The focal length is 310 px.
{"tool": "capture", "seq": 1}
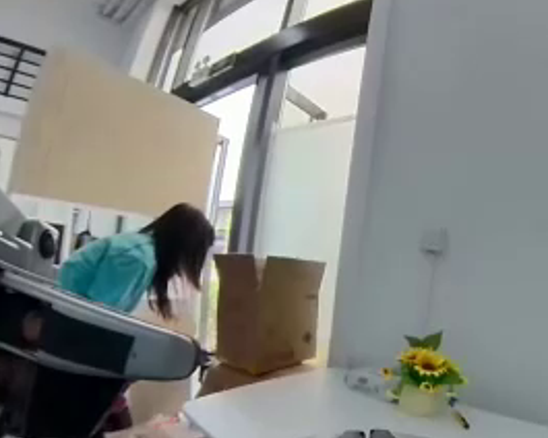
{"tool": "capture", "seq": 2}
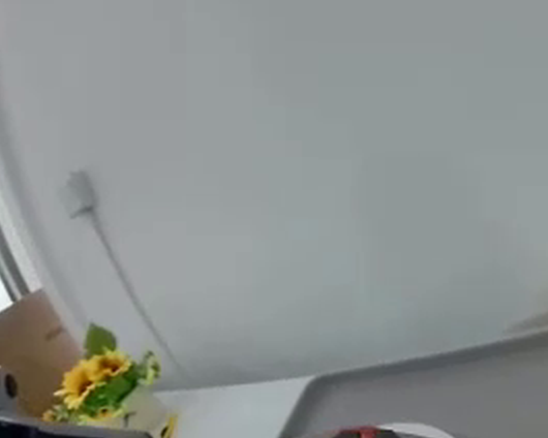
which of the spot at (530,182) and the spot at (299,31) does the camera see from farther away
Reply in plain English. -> I'd go with the spot at (299,31).
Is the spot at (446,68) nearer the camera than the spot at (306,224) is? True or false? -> True
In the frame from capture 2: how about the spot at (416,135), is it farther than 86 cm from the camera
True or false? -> False
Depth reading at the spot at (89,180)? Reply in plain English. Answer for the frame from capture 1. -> The depth is 141.4 cm.
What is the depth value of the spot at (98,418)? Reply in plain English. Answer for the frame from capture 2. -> Depth: 45.9 cm.
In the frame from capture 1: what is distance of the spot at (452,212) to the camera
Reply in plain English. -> Roughly 91.9 cm.
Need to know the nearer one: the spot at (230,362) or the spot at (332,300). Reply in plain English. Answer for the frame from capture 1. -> The spot at (230,362).
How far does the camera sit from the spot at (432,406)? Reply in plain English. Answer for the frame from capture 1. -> Around 59.5 cm.
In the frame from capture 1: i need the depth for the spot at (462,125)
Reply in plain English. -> That's 95.2 cm.
